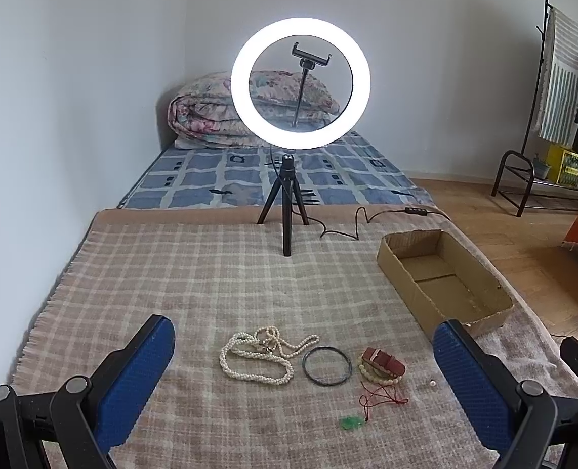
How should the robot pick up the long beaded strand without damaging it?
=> Grip gently and lift slowly.
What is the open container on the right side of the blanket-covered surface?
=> It is an open, empty brown cardboard box.
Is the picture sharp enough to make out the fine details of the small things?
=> Only partly, as the image looks a little soft and the fine details are smeared.
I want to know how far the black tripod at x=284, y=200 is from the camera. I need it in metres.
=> The depth is 0.644 meters.
